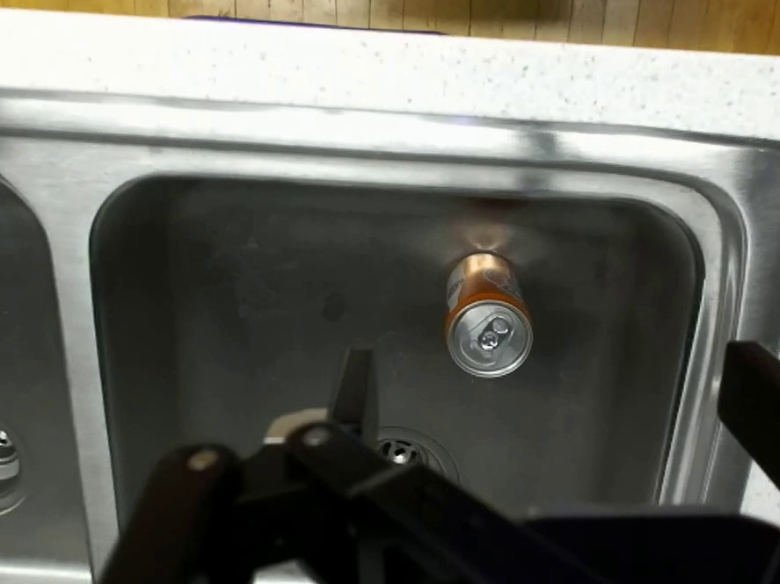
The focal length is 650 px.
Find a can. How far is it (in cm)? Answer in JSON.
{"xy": [486, 319], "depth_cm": 41.4}
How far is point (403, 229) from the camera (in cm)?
48.4
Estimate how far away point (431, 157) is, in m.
0.35
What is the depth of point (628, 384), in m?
0.49
